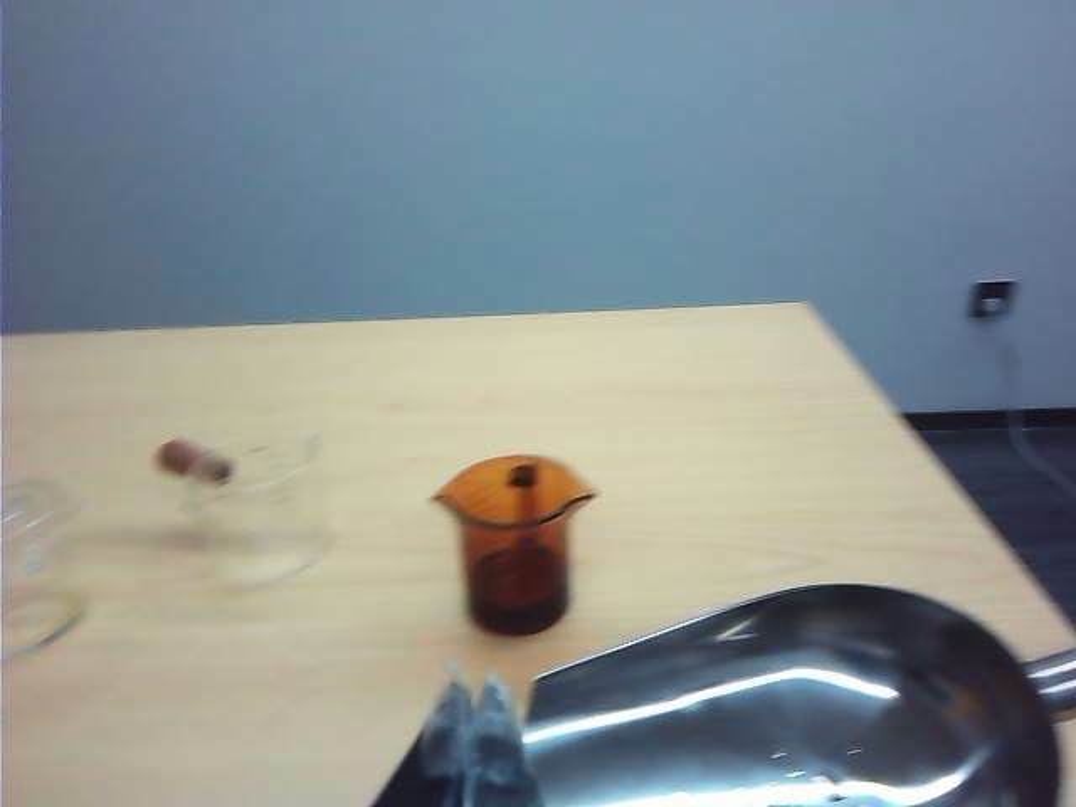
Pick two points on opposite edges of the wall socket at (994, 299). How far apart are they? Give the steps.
Real span ≈ 11.2 cm
Edge pixels: (969, 299), (1012, 299)
Span in pixels = 1012 - 969 = 43 px
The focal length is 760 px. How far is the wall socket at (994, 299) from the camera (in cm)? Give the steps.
Depth = focal length × real span / span in pixels = 760 × 11.2 / 43 = 198.0 cm
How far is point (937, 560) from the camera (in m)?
0.376
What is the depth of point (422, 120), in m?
1.694
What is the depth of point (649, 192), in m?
1.784
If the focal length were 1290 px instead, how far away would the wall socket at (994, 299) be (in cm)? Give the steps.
Depth = focal length × real span / span in pixels = 1290 × 11.2 / 43 = 336.0 cm
